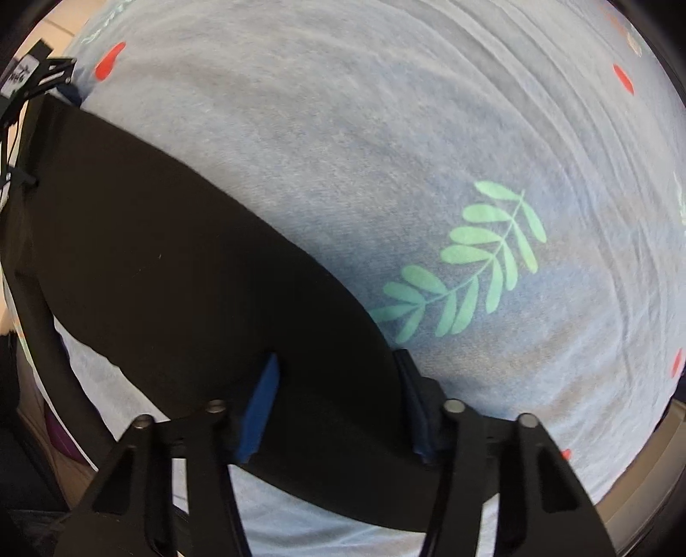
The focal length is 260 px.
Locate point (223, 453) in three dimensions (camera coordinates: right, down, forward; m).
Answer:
(-0.031, 0.046, 0.057)

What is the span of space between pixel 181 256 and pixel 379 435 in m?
0.113

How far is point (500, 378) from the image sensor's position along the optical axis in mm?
102

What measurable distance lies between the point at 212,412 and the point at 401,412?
0.069m

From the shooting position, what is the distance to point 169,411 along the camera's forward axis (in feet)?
0.346

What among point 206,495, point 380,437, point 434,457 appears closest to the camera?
point 206,495

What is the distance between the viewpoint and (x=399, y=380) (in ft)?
0.310

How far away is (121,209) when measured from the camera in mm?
103

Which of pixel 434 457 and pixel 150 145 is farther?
pixel 150 145

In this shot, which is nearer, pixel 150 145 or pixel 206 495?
pixel 206 495

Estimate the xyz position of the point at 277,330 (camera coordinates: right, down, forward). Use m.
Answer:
(-0.022, 0.017, 0.099)

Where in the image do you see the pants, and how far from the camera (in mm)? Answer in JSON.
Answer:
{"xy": [172, 257], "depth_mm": 102}

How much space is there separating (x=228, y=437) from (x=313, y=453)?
1.90 inches

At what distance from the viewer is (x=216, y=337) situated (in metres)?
0.101

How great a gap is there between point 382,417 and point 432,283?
5.8 cm

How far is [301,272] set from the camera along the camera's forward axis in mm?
101

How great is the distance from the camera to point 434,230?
0.330 feet

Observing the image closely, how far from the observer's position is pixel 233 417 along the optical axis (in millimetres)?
67
